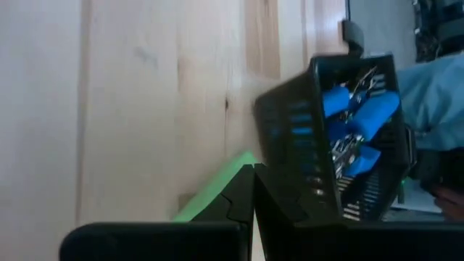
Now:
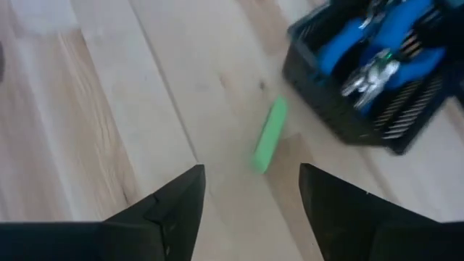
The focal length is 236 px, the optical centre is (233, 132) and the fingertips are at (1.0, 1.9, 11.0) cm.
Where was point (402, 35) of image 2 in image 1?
[377, 128]
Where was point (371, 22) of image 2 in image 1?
[353, 97]
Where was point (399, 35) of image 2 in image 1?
[376, 126]
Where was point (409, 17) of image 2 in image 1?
[385, 112]
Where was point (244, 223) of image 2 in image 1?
out of view
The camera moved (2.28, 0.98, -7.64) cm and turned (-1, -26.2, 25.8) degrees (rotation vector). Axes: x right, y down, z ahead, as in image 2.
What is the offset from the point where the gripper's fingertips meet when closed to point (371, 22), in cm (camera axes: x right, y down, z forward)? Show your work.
Match in image 1: (353, 97)
Lens distortion: small
With the camera's turn undone = (353, 97) rotated by (1, 26.2, -25.8) degrees = (494, -25)
Parallax in x = 494 - 371 = 123 px
Pixels from centre = 494 - 233 = 261 px
Depth = (focal length * move right - pixels from centre * move ahead) / parallax = (236 * 2.28 - 261 * (-7.64)) / 123 = (538.08 - (-1994.04)) / 123 = 2532.12 / 123 = 20.6 cm
Right of the camera: about 12.2 cm
Down from the camera: about -9.8 cm
Offset = (right, down, depth) - fingertips = (12.2, -9.8, 20.6) - (1.0, 1.9, 11.0) = (11.2, -11.7, 9.6) cm
Would closing now pinch that exact spot? no
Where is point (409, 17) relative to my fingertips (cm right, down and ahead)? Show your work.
Match in image 1: (385, 112)
Lens distortion: small
With the camera's turn undone = (385, 112) rotated by (1, 26.2, -25.8) degrees = (572, -41)
Parallax in x = 572 - 409 = 163 px
Pixels from centre = 572 - 233 = 339 px
Depth = (focal length * move right - pixels from centre * move ahead) / parallax = (236 * 2.28 - 339 * (-7.64)) / 163 = (538.08 - (-2589.96)) / 163 = 3128.04 / 163 = 19.2 cm
Right of the camera: about 14.5 cm
Down from the camera: about -9.6 cm
Offset = (right, down, depth) - fingertips = (14.5, -9.6, 19.2) - (1.0, 1.9, 11.0) = (13.5, -11.5, 8.2) cm
Would closing now pinch that exact spot? no
